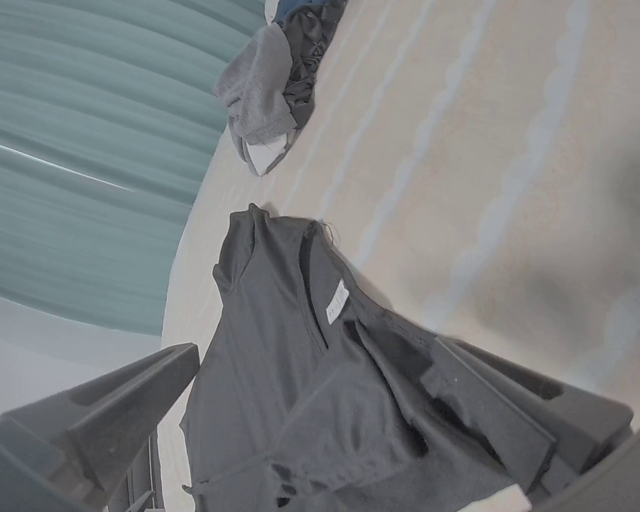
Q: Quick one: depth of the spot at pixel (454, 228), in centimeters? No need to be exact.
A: 14cm
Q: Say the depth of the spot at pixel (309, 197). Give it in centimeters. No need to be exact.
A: 28cm
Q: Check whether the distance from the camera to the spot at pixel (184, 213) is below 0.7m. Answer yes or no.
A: no
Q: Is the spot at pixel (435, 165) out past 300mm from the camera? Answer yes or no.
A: no
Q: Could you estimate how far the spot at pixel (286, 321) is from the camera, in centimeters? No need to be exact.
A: 25cm
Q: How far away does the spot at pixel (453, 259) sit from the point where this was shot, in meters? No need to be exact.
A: 0.14m
